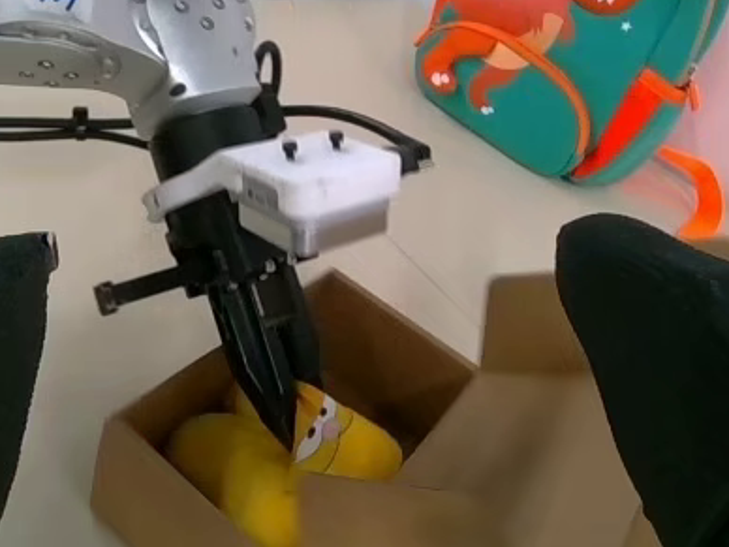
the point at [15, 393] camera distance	0.084 metres
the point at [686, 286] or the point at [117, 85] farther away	the point at [117, 85]
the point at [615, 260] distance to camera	0.091 metres
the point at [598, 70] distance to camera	0.664 metres
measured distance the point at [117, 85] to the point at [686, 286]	0.238 metres
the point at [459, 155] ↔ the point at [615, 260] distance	0.613 metres
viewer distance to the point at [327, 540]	0.237 metres
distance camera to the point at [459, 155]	0.692 metres
